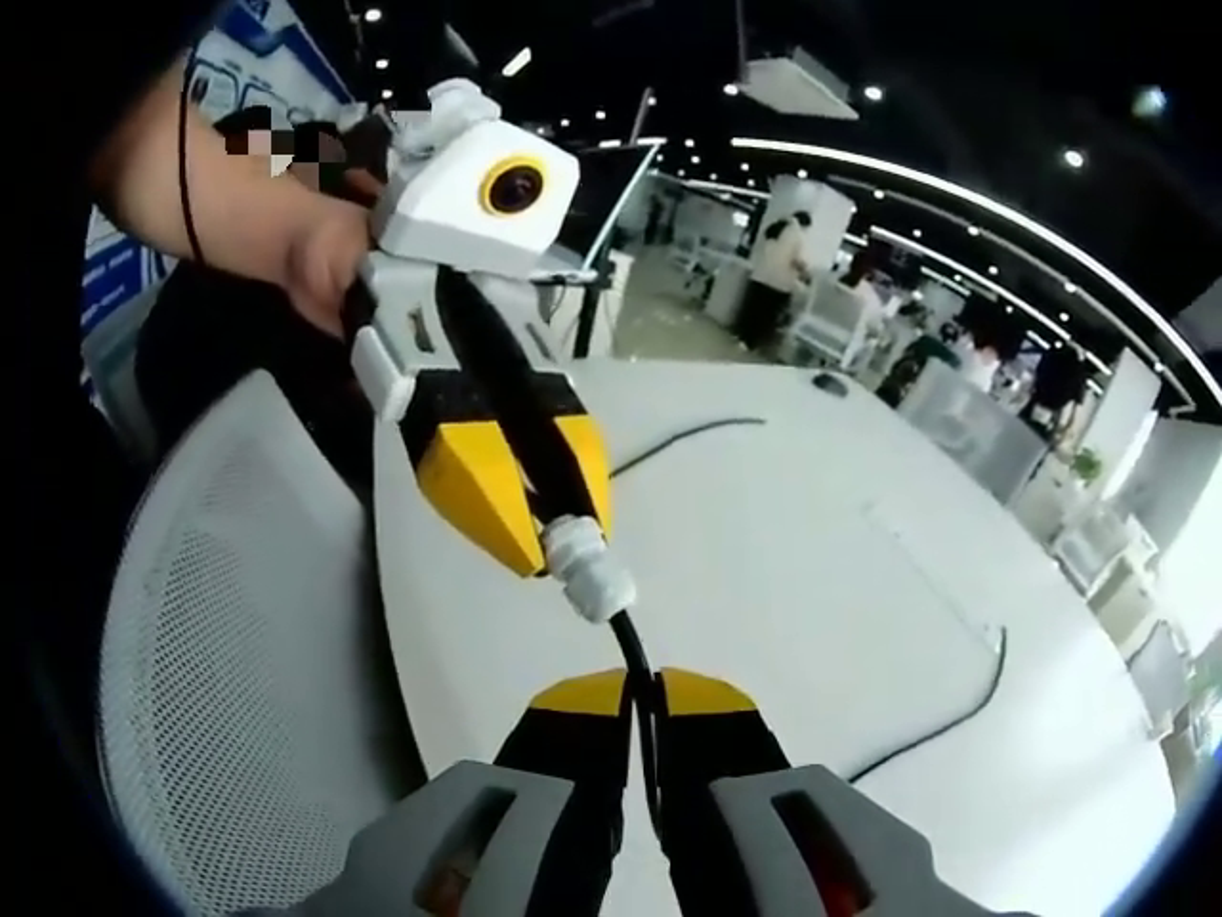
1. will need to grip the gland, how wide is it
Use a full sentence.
The estimated width of the gland is 1.8 cm.
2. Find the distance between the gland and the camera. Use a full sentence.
The distance from the camera to the gland comes out to 11.2 cm.
